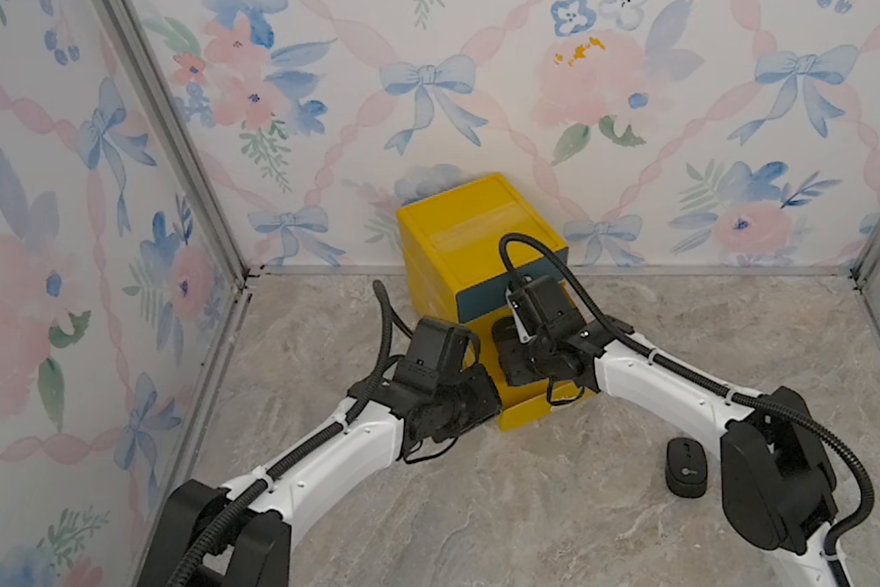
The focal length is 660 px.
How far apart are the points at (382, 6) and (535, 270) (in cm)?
42.1
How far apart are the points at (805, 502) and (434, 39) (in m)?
0.772
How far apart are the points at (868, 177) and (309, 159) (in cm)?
94.2
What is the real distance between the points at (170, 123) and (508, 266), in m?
0.578
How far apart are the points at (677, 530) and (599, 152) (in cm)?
60.6
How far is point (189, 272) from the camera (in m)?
1.105
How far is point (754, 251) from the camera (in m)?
1.248
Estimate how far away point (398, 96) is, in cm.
100.9
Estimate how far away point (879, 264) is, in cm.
122.0
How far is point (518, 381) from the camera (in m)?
0.901
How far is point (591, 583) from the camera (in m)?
0.876
